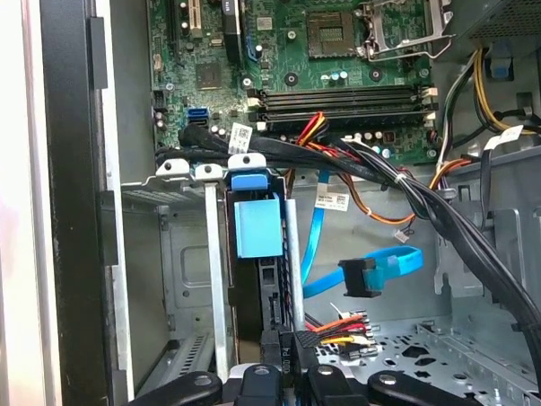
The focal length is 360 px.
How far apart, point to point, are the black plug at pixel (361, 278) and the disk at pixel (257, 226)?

Roughly 7.4 centimetres.

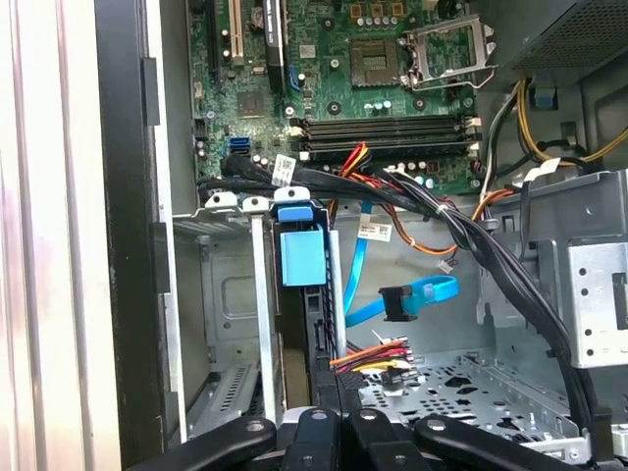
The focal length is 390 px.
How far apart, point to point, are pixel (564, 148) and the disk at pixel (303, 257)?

Roughly 30.1 centimetres.

